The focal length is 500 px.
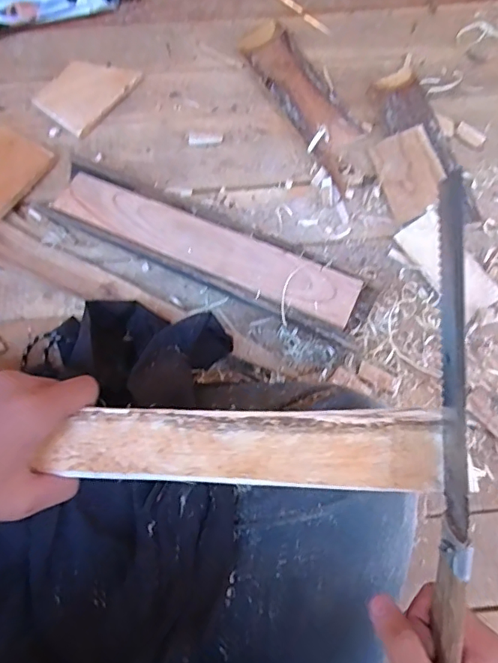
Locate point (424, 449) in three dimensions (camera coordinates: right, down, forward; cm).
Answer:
(9.8, 6.6, 29.1)

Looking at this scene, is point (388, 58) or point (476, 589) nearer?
point (476, 589)

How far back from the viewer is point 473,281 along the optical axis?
0.627m

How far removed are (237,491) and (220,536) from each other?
35 millimetres

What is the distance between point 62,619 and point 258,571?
0.490 ft

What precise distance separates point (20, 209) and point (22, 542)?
1.460ft

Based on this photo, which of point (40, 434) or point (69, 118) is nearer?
point (40, 434)

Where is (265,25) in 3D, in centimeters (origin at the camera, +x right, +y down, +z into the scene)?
(2.5, -48.2, 75.6)

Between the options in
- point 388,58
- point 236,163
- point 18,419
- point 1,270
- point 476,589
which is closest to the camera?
point 18,419

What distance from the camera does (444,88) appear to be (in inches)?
29.31

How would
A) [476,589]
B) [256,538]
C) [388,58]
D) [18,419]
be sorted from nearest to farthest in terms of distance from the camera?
[18,419]
[256,538]
[476,589]
[388,58]

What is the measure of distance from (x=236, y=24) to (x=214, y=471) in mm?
728

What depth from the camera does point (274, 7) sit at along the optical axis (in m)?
0.770

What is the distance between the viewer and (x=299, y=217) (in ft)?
2.179

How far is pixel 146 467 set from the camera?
299 mm

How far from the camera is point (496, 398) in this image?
60.2 cm

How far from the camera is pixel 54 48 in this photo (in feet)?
2.383

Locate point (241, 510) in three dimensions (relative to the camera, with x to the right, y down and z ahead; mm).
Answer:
(-6, 137, 391)

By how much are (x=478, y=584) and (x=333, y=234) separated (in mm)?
428

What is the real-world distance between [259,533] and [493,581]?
0.321 metres

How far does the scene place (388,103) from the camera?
27.37 inches

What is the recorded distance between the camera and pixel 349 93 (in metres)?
0.730

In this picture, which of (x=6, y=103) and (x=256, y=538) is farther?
(x=6, y=103)
